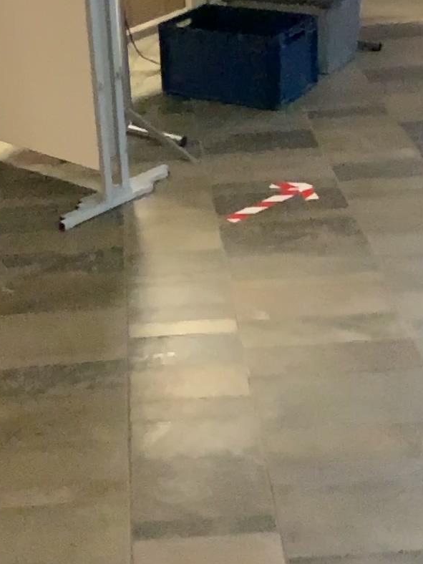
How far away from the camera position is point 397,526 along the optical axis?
2394mm

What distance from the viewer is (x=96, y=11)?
11.8 feet

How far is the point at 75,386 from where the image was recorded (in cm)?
292

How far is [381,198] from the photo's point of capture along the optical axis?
386cm

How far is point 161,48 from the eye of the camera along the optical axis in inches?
192

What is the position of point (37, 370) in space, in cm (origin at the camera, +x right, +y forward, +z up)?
(-45, 299, -23)

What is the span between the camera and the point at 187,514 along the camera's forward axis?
245cm

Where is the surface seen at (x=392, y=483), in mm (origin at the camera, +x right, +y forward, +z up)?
(384, 2518, -426)

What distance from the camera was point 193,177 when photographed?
13.5ft

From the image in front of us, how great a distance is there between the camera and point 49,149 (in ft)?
13.2

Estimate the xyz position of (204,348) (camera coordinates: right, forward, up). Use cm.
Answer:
(-2, 305, -17)

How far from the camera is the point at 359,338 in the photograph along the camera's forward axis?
3.06 meters
